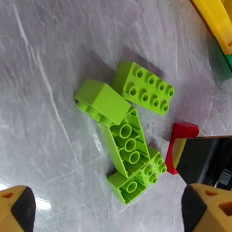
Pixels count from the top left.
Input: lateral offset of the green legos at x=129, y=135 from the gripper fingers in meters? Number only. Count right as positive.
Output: +0.015
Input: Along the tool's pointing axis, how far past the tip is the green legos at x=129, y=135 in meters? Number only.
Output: 0.091
